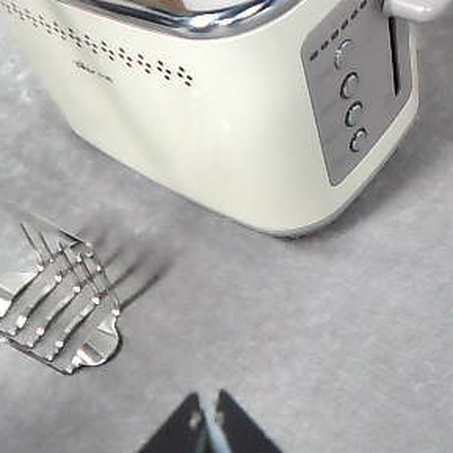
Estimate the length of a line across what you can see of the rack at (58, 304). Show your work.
Actual size ≈ 9.7 cm
Edges: (22, 349), (92, 231)
Size in pixels = √((92 − 22)² + (349 − 231)²) = 137 px
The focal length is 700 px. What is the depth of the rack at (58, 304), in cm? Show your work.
Distance from the camera = focal length × actual size ÷ size in pixels = 700 × 9.7 ÷ 137 = 49.6 cm
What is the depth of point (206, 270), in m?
0.458
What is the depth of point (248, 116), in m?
0.346
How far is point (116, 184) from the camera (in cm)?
52.2
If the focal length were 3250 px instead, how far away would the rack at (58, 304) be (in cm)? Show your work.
Distance from the camera = focal length × actual size ÷ size in pixels = 3250 × 9.7 ÷ 137 = 230.1 cm
